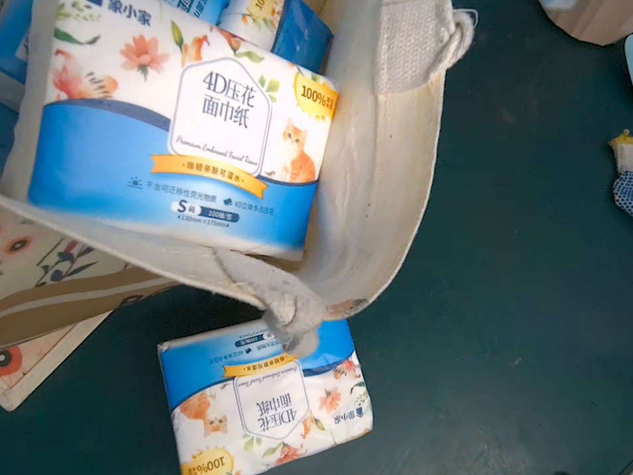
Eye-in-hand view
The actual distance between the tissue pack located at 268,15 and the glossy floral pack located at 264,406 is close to 21.7 centimeters.
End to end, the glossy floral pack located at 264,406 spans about 12.2 centimeters.
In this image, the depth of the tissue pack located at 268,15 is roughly 25.5 centimeters.
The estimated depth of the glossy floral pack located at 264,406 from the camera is 27.4 centimeters.
